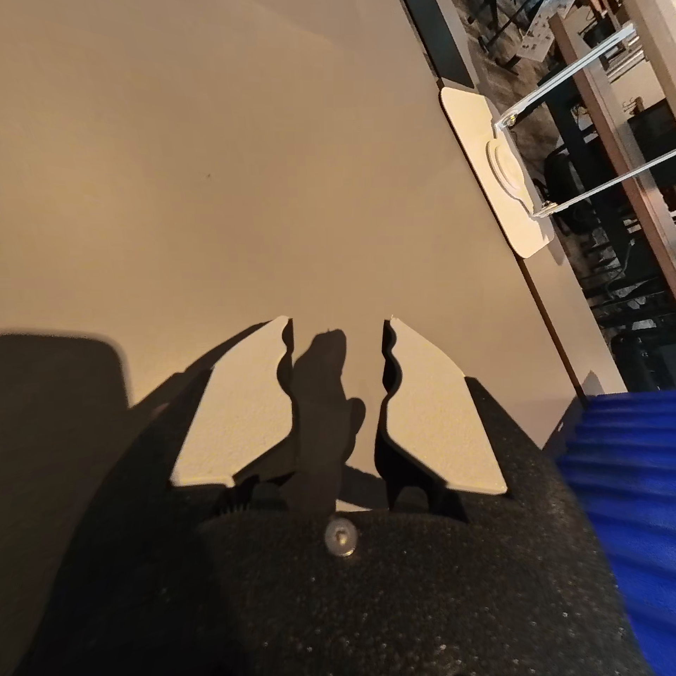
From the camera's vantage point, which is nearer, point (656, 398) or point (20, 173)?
point (20, 173)

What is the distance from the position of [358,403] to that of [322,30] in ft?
1.01

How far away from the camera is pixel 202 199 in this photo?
14.8cm

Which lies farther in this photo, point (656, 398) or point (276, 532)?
point (656, 398)

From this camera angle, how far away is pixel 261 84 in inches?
7.44

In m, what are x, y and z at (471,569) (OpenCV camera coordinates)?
(0.022, 0.038, 0.047)

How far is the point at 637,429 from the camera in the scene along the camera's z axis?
0.889 feet

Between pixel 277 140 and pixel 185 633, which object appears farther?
pixel 277 140

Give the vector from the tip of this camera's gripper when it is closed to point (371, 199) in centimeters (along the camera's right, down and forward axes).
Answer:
(2.6, -10.0, 7.7)

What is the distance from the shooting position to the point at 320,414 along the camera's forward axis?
15.4cm

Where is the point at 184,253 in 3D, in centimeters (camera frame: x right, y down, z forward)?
(-7.4, -4.1, 13.7)

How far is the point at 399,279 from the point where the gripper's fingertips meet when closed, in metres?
0.09

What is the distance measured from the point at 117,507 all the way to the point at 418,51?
1.566 ft

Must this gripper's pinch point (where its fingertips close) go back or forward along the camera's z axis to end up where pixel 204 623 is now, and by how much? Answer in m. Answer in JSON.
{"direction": "back", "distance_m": 0.104}

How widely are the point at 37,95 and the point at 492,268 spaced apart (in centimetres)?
34.3

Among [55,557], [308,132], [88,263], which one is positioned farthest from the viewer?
[308,132]

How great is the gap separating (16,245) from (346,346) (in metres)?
0.15

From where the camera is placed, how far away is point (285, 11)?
22.0 cm

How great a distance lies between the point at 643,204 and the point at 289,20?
1480 mm

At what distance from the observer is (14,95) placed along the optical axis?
11.6 cm

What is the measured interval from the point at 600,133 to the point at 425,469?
5.374 feet

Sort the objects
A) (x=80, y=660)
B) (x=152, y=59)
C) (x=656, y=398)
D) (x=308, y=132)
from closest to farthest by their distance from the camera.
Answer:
(x=80, y=660), (x=152, y=59), (x=308, y=132), (x=656, y=398)

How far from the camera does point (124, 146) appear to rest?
0.13m

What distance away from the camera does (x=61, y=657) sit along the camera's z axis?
0.04 metres

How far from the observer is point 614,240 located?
1205mm

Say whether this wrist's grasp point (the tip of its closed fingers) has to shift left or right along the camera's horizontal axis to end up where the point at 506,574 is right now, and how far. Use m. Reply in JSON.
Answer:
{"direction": "right", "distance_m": 0.027}

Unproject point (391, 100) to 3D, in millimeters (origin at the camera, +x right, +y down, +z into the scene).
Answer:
(51, -229, 273)
